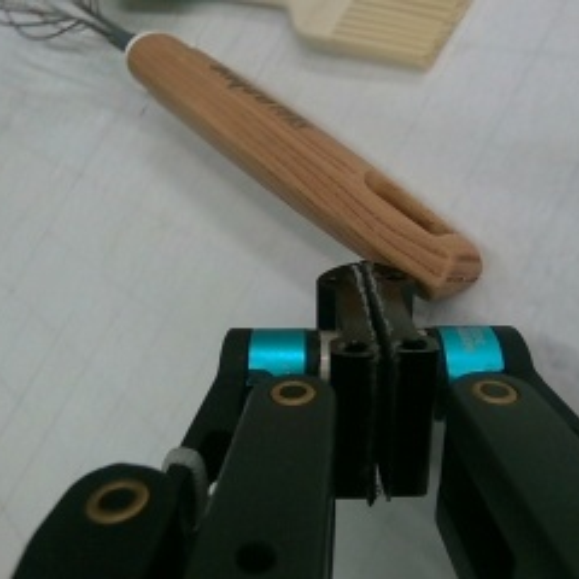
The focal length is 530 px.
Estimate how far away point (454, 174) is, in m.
0.112
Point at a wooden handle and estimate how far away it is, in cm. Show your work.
Location: (300, 162)
Opposite edges: (281, 194), (324, 132)
Size in pixels = √((324 − 281)² + (194 − 132)²) = 75 px
True size ≈ 1.8 cm
Distance = focal length × true size / size in pixels = 530 × 1.8 / 75 = 12.7 cm
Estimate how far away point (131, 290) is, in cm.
15.3
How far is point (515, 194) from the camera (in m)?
0.104
